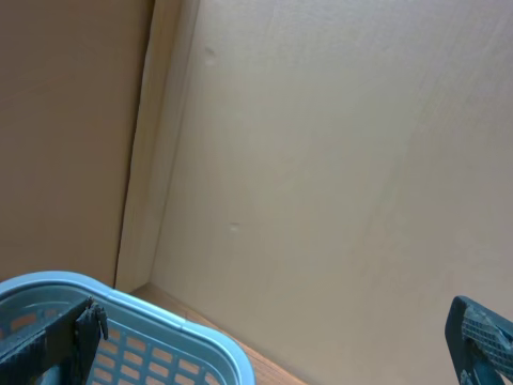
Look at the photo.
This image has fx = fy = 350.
(1) Would the hand remain short of the blue basket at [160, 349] following a 20 in forward move along its axis?
1: Yes
2: No
Solution: 2
(2) To point the jaws dead-on at the blue basket, how much should they move horizontally and vertically in the tool frame?
1: right by 5 in and up by 11 in
2: right by 5 in and down by 11 in
3: left by 5 in and down by 11 in
4: left by 5 in and up by 11 in
Solution: 3
